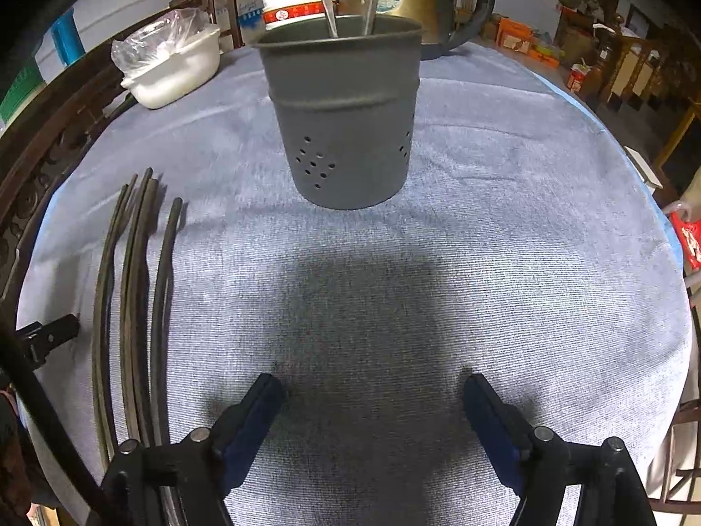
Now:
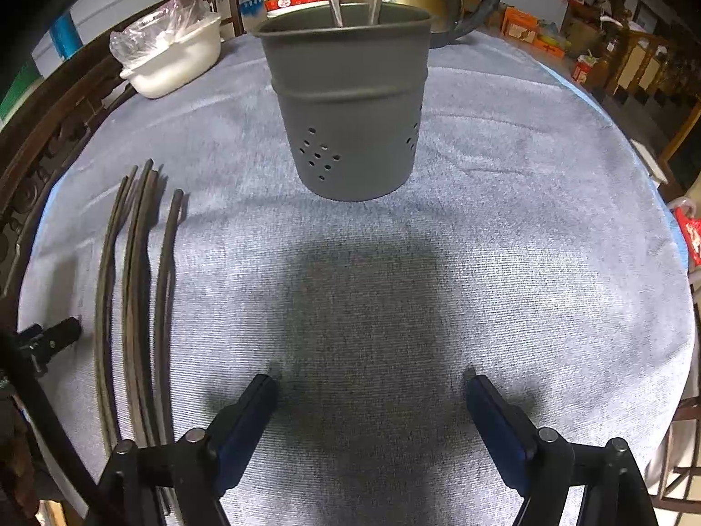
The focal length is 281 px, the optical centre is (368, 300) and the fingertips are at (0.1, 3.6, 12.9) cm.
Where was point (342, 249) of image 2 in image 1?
[338, 255]
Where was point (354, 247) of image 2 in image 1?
[349, 254]
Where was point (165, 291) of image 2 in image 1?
[163, 297]
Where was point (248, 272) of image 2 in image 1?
[245, 278]
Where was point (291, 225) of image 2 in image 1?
[288, 232]
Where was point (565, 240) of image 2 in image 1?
[558, 244]
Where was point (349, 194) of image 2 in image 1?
[344, 202]
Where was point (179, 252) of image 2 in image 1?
[178, 259]
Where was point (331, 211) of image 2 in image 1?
[327, 219]
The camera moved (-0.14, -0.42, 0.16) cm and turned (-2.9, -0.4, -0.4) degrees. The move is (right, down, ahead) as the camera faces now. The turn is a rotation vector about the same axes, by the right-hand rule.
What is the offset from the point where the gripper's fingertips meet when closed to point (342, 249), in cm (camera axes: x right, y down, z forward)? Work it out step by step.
In image 1: (338, 255)
Lens distortion: small
Without the rotation = (338, 255) rotated by (2.9, 0.4, 0.4) degrees = (340, 240)
Disparity in y = 240 - 249 = -9 px, too small to triangulate
Depth by eye ~ 13.9 cm
Right of the camera = (x - centre x) * depth / focal length = (342 - 368) * 13.9 / 281 = -1.3 cm
Down from the camera = (y - centre y) * depth / focal length = (249 - 300) * 13.9 / 281 = -2.5 cm
From the fingertips = (right, down, depth) - fingertips = (-1.3, -2.5, 13.9) - (0.1, 3.6, 12.9) = (-1.4, -6.1, 1.0) cm
Would the fingertips close on that exact spot? no
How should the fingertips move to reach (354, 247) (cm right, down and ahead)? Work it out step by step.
In image 1: (349, 254)
Lens distortion: small
Without the rotation = (349, 254) rotated by (2.9, 0.4, 0.4) degrees = (351, 239)
Disparity in y = 239 - 247 = -8 px, too small to triangulate
Depth by eye ~ 13.9 cm
Right of the camera = (x - centre x) * depth / focal length = (354 - 368) * 13.9 / 281 = -0.7 cm
Down from the camera = (y - centre y) * depth / focal length = (247 - 300) * 13.9 / 281 = -2.6 cm
From the fingertips = (right, down, depth) - fingertips = (-0.7, -2.6, 13.9) - (0.1, 3.6, 12.9) = (-0.8, -6.2, 1.0) cm
Would the fingertips close on that exact spot? no
